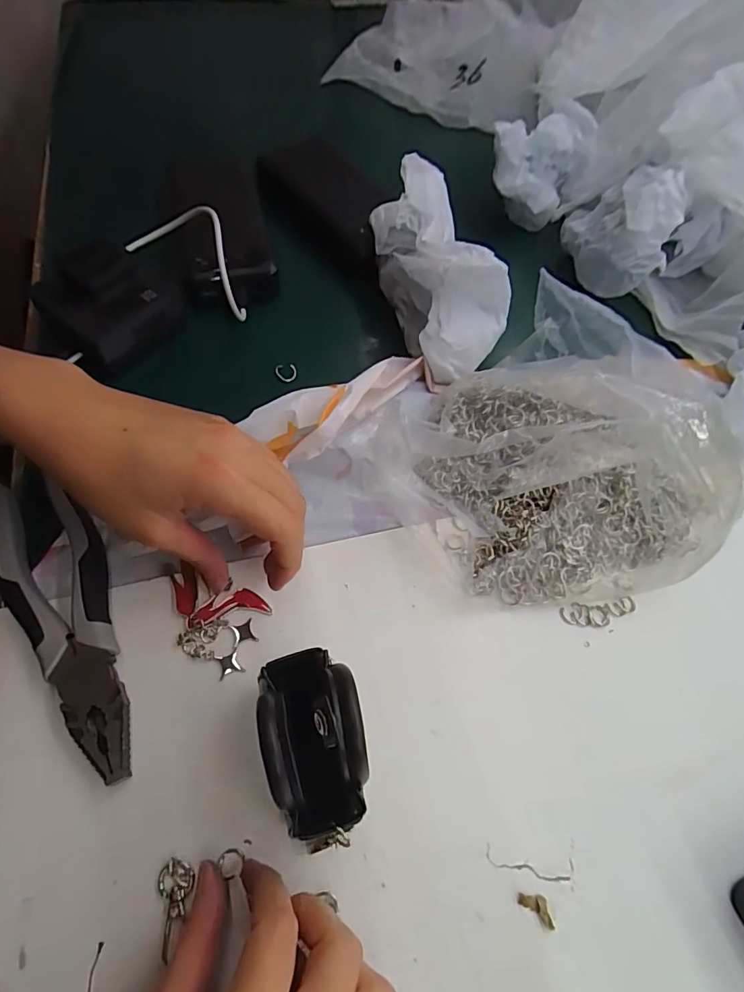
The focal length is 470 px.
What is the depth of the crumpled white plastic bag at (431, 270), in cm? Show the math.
Edge pixels: (411, 154), (446, 384)
True size ≈ 16.1 cm
Apparent size = √((446 - 411)² + (384 - 154)²) = 233 px
Depth = focal length · true size / apparent size = 470 · 16.1 / 233 = 32.5 cm
